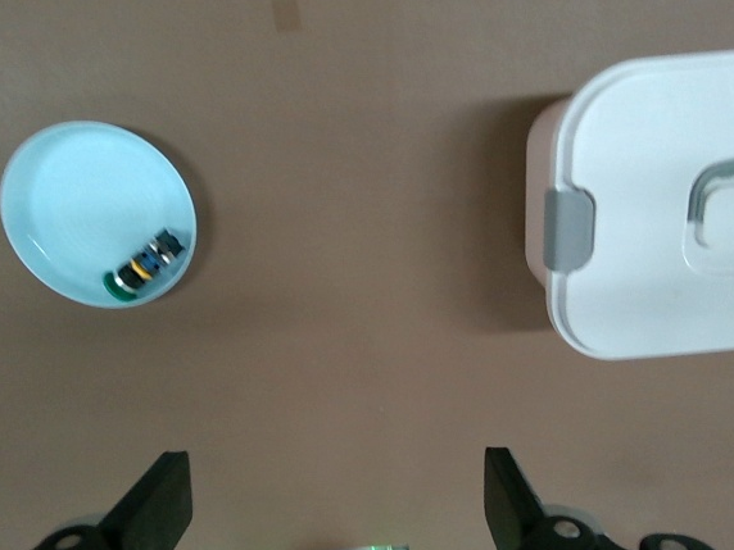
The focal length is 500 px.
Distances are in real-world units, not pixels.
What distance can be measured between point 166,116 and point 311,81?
145mm

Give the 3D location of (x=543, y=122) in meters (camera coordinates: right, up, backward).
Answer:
(0.155, 0.134, -0.432)

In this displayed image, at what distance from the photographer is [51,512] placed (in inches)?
24.14

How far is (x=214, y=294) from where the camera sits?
21.20 inches

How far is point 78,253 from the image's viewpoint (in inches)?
20.37

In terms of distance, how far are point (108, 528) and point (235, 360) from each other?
460 millimetres

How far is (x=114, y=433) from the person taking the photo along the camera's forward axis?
58.5 centimetres

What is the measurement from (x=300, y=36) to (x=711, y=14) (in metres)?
0.400

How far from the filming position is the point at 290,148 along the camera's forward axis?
49.6 centimetres

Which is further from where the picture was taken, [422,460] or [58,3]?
[422,460]

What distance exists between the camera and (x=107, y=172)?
19.41 inches

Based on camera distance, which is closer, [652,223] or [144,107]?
[652,223]

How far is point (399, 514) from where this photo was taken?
0.641m

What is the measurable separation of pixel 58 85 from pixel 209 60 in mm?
146

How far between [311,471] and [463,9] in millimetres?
539

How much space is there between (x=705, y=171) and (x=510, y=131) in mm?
185

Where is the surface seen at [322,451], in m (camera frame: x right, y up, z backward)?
(-0.054, -0.215, -0.606)

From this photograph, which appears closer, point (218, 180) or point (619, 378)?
point (218, 180)

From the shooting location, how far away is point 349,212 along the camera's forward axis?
1.699 ft

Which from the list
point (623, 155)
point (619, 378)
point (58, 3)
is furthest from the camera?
point (619, 378)

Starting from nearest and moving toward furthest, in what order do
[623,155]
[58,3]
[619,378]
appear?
[623,155]
[58,3]
[619,378]

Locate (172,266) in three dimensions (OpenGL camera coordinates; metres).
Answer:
(-0.198, 0.009, -0.509)

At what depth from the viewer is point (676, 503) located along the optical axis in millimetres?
657
